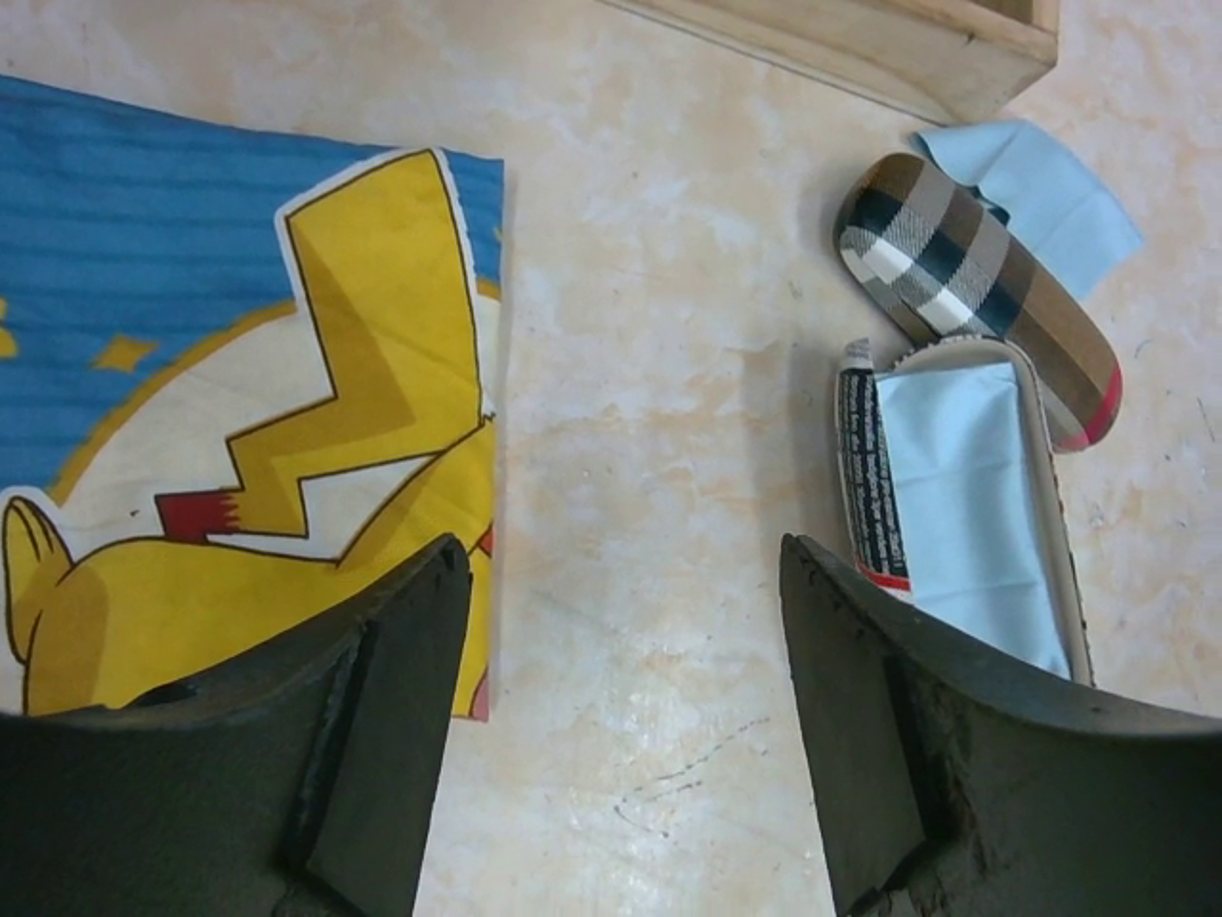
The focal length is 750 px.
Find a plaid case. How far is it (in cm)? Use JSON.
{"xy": [936, 258], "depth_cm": 29.8}
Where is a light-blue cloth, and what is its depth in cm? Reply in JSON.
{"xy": [1066, 218], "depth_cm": 36.8}
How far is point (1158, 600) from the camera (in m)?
0.362
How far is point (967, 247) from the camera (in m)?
0.303
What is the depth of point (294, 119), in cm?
26.0
